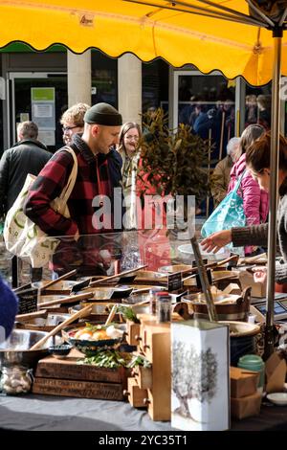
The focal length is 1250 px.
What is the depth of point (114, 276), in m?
5.623
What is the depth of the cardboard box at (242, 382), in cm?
321.3
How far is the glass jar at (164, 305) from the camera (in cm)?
334.3
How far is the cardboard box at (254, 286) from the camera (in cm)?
577.1
